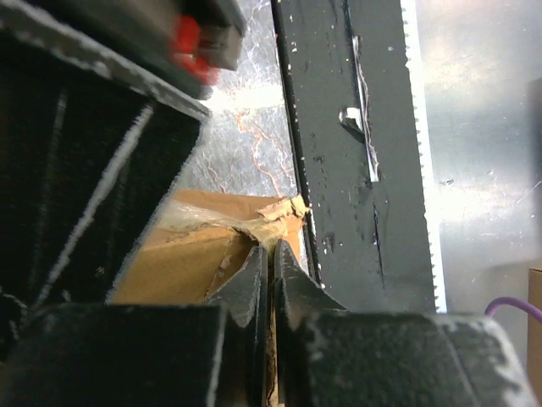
Seen from the camera, the spot at [157, 55] lies at a depth of 60 millimeters.
From the viewpoint of this photo, the spot at [248, 117] is 272 millimeters away.
The estimated depth of the spot at [318, 292] from the camera is 89 millimeters.
The distance of the spot at [318, 292] from the spot at [157, 55] is about 67 millimeters.
